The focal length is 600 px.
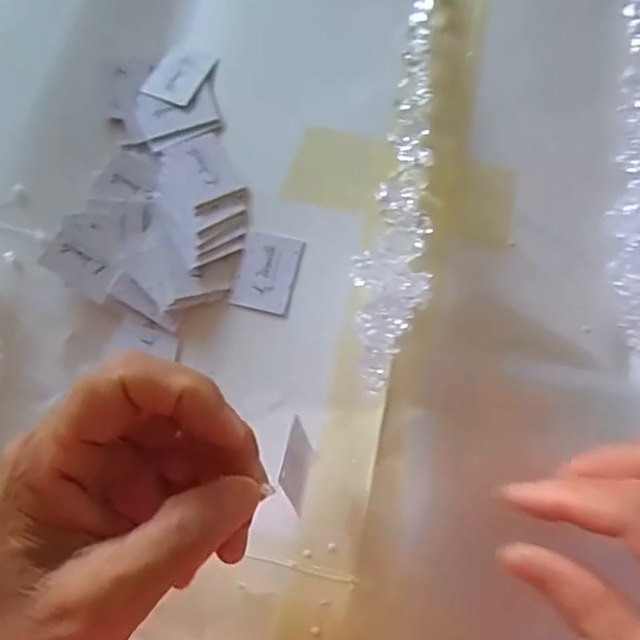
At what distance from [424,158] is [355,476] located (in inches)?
6.29

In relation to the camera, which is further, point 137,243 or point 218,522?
point 137,243

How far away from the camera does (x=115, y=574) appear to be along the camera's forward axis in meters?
0.172

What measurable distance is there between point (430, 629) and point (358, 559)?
42 millimetres

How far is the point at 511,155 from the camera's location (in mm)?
321

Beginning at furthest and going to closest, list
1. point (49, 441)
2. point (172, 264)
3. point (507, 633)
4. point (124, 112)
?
point (124, 112), point (172, 264), point (507, 633), point (49, 441)

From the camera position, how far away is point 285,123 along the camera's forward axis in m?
0.341

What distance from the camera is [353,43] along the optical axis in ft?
1.161

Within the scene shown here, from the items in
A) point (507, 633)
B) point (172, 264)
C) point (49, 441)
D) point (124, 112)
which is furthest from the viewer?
point (124, 112)

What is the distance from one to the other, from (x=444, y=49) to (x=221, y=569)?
29.8 cm

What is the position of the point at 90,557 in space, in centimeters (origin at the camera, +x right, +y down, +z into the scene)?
(-6.8, 7.0, 17.8)

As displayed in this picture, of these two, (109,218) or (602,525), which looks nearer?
(602,525)

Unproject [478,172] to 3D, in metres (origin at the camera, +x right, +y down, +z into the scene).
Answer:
(0.083, -0.078, 0.317)

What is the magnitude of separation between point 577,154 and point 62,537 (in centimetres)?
29.7

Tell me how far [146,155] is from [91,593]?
9.56 inches

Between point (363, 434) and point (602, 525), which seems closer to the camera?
point (602, 525)

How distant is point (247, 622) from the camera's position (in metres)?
0.266

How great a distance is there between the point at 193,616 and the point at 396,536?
3.82 inches

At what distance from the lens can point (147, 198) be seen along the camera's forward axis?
0.328 metres

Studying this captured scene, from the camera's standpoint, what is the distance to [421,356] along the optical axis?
286 mm

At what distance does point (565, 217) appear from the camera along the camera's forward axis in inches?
12.05

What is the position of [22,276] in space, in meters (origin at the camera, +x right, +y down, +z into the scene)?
(-0.157, -0.023, 0.319)

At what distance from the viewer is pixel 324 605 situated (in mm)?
263
